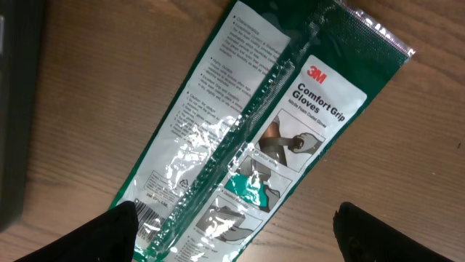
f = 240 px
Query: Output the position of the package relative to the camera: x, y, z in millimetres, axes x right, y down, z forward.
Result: [53, -58, 189]
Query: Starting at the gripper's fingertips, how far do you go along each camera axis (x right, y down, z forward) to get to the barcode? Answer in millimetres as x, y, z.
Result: [-85, 58, 146]
